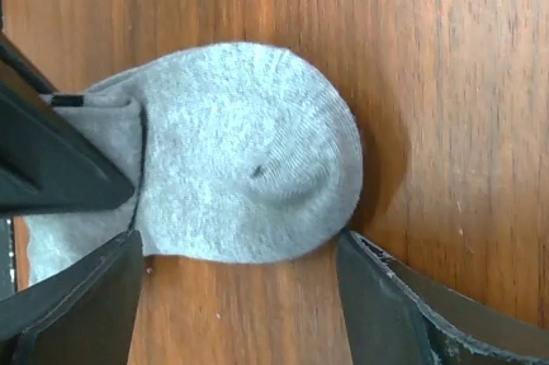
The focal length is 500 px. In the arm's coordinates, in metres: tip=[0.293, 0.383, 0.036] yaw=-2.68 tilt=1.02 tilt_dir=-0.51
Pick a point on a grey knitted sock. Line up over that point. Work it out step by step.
Grey knitted sock: at (254, 157)
Where the gripper would land: (271, 233)
Offset right in the image ≈ -0.004 m
Offset up in the image ≈ 0.025 m
Image right, in the arm's axes = (cos(yaw), sin(yaw)) = (cos(-2.68), sin(-2.68)) = (-0.895, -0.445)
Image up, in the arm's axes = (-sin(yaw), cos(yaw)) = (0.445, -0.895)
Move = offset right * image right + offset up * image up = -0.004 * (-0.895, -0.445) + 0.025 * (0.445, -0.895) = (0.015, -0.021) m
Goal = tip + move = (0.293, 0.383) + (0.015, -0.021) = (0.308, 0.362) m
Distance to move = sqrt(0.015^2 + (-0.021)^2) = 0.026 m
Already lined up (within 0.02 m)? 0.026 >= 0.02, so no
